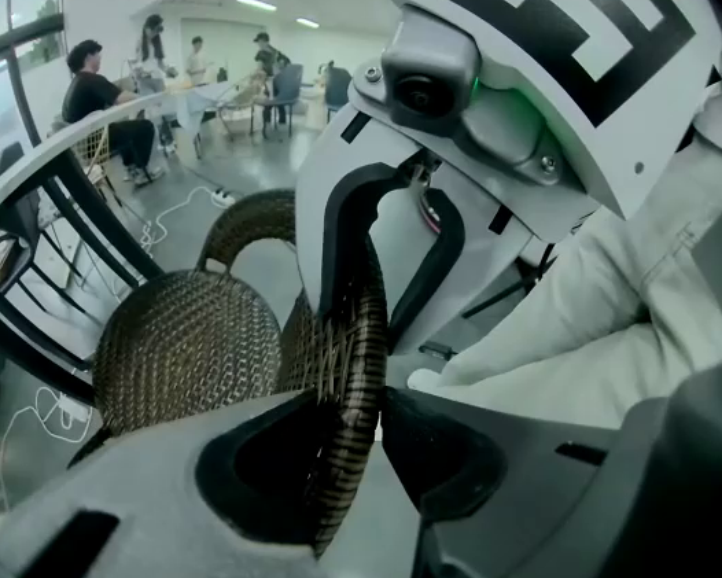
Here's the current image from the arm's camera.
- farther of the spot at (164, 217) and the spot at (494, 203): the spot at (164, 217)
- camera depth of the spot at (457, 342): 106.4 cm
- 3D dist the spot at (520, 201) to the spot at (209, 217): 153.8 cm
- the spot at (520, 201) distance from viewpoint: 7.8 cm
